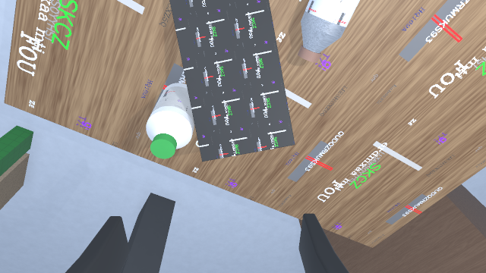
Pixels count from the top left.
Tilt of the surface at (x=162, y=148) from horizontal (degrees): 0
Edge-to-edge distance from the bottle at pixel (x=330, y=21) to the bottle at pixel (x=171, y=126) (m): 0.168
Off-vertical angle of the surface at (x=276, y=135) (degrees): 60
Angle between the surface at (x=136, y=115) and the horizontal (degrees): 0
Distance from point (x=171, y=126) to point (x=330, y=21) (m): 0.237
